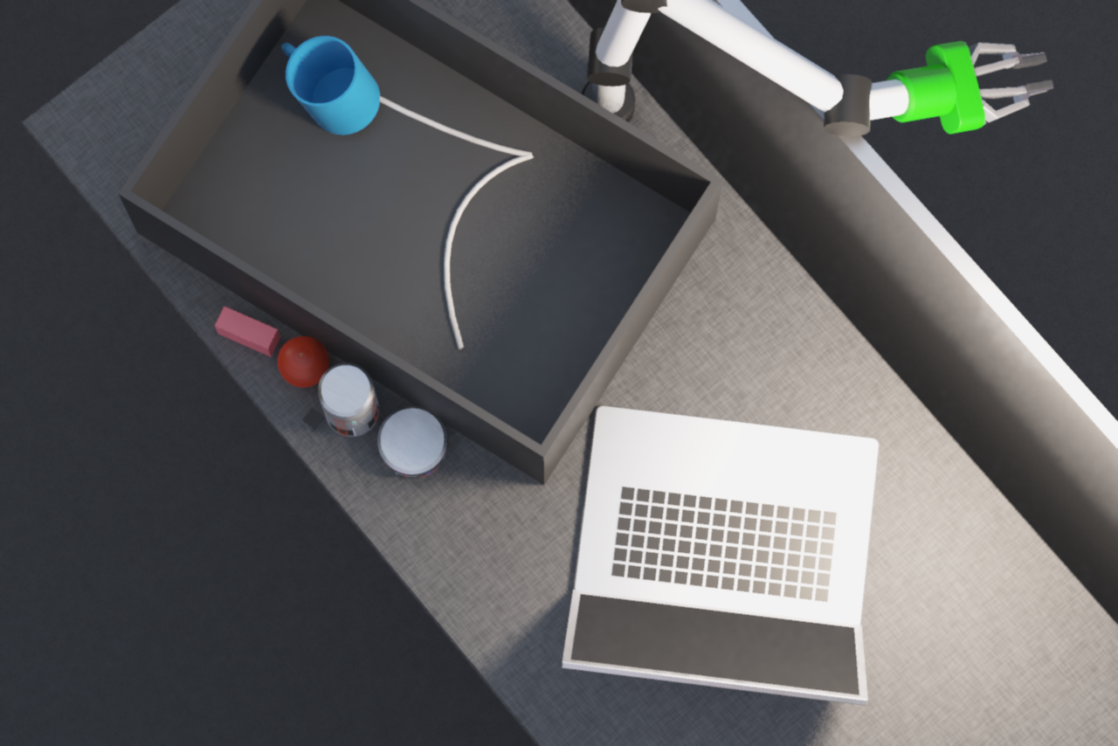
Prompt: how far away is the laptop near 724,555 from the camera in this shot
Use feet. Digits only.
Response: 11.9

Prompt: From where this photo was taken, how far away is the can near 412,442? Use feet. Digits only.
Response: 12.0

Prompt: In this picture, how far from the camera is point 936,128? Use feet. Digits only.
Response: 15.2

